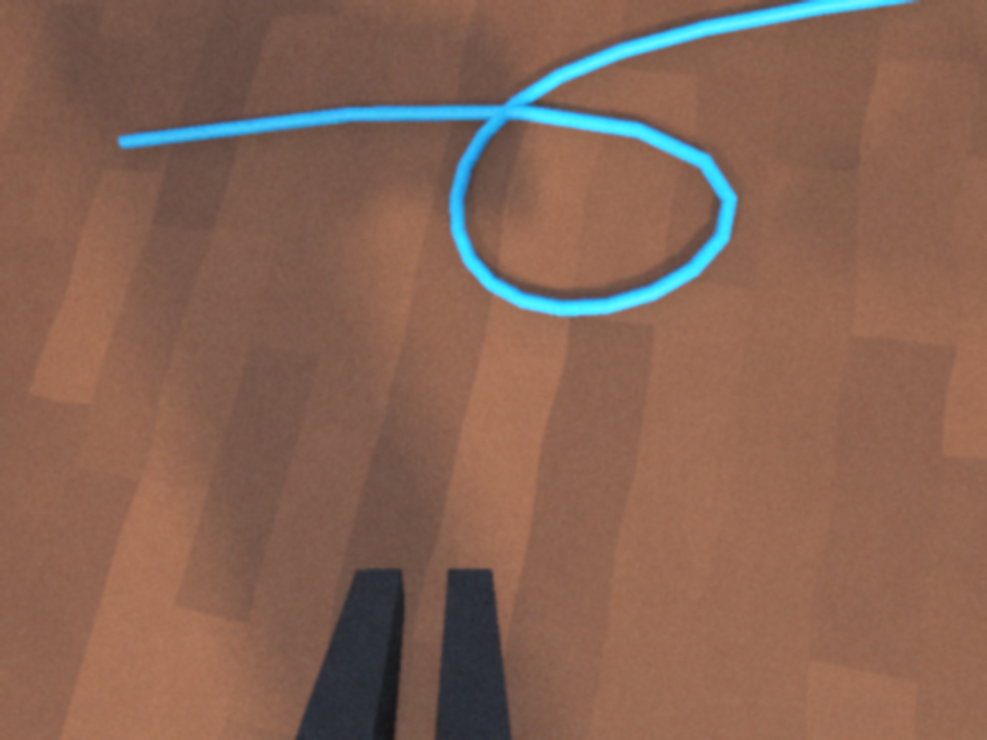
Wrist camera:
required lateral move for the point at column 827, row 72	right
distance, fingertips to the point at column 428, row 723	90 mm
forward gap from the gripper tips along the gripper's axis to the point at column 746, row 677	27 mm
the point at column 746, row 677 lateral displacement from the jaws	right by 70 mm
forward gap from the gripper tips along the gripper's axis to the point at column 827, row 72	141 mm
